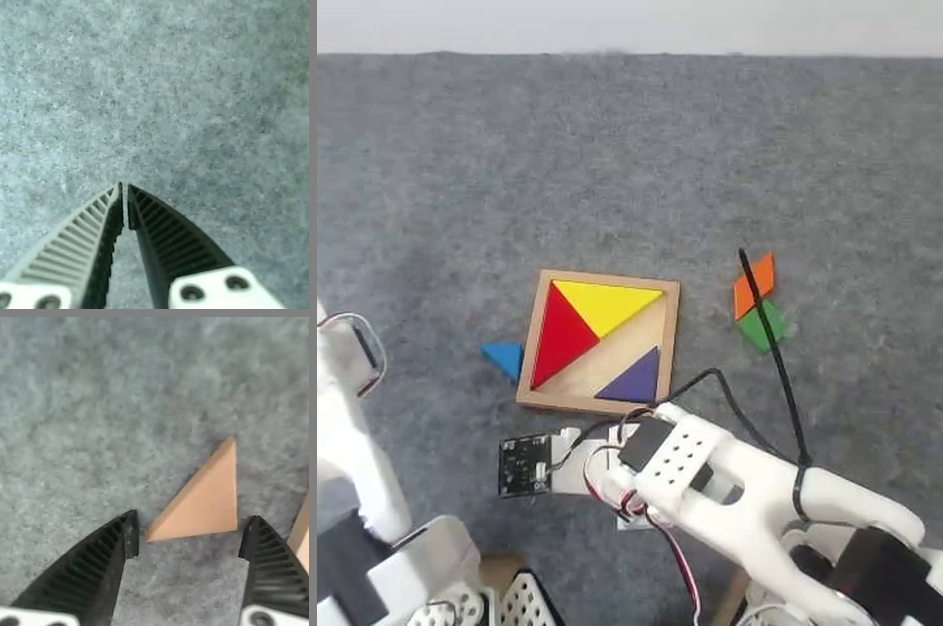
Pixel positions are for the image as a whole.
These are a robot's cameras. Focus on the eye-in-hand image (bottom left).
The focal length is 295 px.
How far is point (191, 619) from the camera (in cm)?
14.0
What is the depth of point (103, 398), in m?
0.098
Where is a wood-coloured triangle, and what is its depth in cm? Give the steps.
Location: (206, 501)
Endpoints: (185, 485), (236, 529)
Size in pixels = √((236 − 185)² + (529 − 485)²) = 67 px
Actual size ≈ 2.5 cm
Depth = focal length × actual size ÷ size in pixels = 295 × 2.5 ÷ 67 = 11.0 cm
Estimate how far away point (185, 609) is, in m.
0.137
